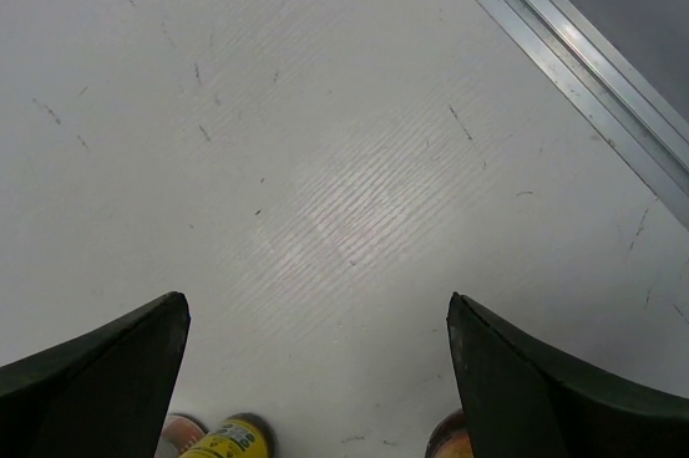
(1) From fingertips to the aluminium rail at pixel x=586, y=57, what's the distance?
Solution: about 0.256 metres
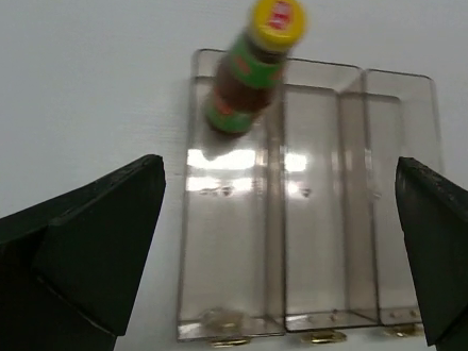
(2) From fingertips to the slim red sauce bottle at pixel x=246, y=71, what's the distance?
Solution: about 0.134 metres
